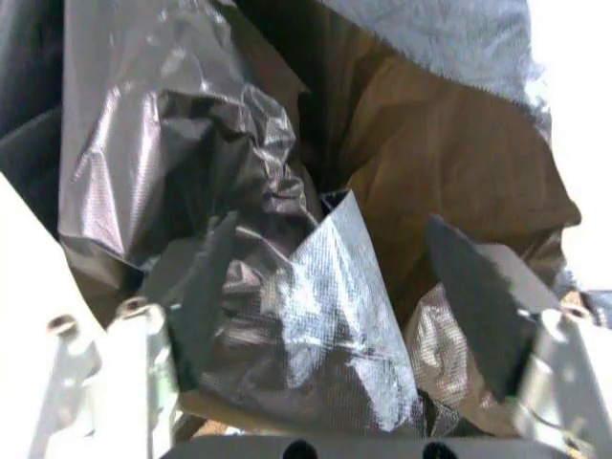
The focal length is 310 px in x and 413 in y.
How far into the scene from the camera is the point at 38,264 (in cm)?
22.8

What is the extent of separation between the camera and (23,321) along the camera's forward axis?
0.23 meters

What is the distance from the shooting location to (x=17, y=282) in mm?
222

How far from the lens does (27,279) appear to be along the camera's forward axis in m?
0.23
